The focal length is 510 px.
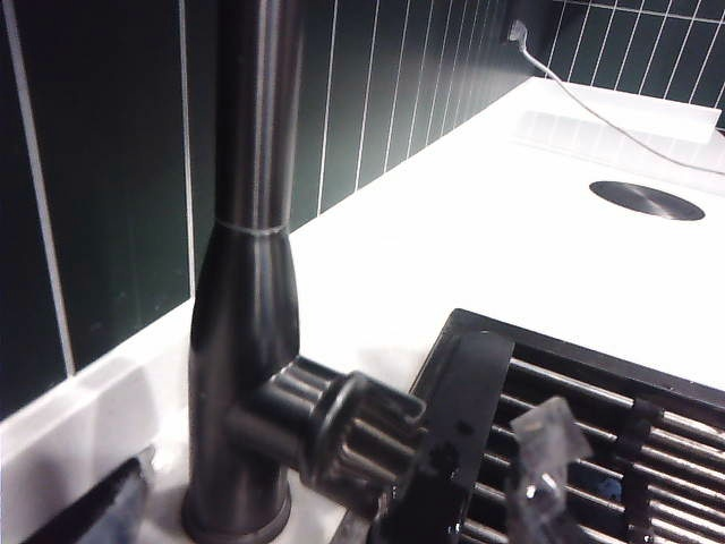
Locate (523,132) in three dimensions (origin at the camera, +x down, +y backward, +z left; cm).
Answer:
(-31.1, -113.4, -33.4)

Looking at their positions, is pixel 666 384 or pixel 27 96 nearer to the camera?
pixel 27 96

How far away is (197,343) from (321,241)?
227 mm

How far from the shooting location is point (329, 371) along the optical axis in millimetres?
192

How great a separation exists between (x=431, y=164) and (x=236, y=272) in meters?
0.53

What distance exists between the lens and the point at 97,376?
0.22 metres

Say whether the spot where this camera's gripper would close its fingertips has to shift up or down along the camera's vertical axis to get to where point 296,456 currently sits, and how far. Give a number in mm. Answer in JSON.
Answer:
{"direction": "down", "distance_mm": 24}

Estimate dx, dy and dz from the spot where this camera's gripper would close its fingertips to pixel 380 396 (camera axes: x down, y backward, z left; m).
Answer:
(0.005, -0.085, -0.012)

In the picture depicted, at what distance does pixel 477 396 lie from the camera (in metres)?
0.32

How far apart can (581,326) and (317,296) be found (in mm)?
222

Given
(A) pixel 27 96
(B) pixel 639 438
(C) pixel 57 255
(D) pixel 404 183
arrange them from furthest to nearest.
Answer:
(D) pixel 404 183 > (B) pixel 639 438 > (C) pixel 57 255 > (A) pixel 27 96

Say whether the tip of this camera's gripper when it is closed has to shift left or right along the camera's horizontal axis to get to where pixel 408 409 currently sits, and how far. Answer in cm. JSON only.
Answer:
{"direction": "right", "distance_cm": 2.2}

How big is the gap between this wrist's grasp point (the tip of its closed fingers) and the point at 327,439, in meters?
0.07

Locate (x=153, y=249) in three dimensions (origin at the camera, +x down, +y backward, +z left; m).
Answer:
(-0.011, -0.244, 0.104)

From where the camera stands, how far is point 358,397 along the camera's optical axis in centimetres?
17.7

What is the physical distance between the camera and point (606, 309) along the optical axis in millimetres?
466

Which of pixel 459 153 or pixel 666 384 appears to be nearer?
pixel 666 384

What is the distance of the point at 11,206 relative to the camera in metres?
0.17

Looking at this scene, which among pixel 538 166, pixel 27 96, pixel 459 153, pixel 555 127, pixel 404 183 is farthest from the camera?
pixel 555 127

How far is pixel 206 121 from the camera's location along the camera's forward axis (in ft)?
0.84

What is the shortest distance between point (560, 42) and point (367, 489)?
1865 millimetres

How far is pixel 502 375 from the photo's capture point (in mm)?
344

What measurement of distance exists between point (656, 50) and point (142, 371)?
1856 mm

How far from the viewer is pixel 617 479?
1.215ft

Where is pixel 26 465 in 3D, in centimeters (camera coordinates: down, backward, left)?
(7.2, -19.2, 12.9)

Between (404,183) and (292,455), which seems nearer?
(292,455)

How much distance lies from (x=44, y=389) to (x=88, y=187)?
83 mm
